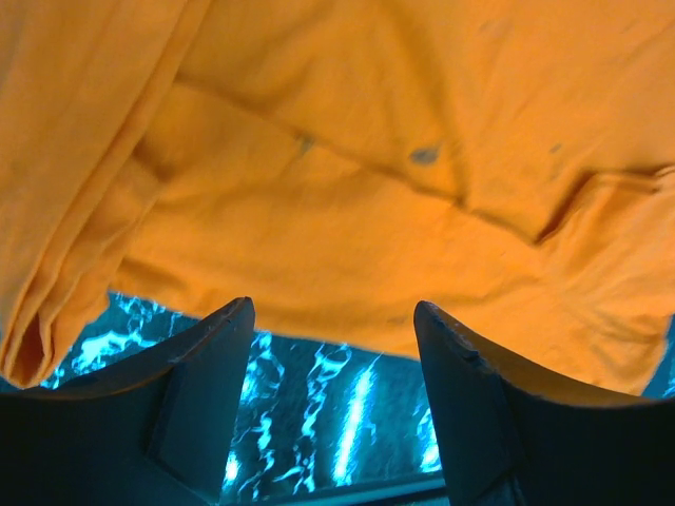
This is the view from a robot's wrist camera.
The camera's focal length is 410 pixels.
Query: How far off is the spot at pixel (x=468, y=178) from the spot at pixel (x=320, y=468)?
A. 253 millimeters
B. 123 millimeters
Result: A
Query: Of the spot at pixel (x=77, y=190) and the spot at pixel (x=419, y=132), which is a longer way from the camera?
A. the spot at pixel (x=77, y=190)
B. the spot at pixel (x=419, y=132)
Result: B
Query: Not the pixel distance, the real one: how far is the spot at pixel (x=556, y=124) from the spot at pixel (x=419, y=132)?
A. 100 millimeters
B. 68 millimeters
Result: A
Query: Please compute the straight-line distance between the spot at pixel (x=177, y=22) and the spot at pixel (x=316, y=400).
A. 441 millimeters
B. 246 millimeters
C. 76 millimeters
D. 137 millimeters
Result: B
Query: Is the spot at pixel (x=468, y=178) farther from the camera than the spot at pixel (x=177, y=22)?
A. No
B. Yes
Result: B
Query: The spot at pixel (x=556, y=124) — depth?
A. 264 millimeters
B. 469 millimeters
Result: A
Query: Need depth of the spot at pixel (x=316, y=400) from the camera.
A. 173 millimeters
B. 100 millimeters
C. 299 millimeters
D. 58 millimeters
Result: C
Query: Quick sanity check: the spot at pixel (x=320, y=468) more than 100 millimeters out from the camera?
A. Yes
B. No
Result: A
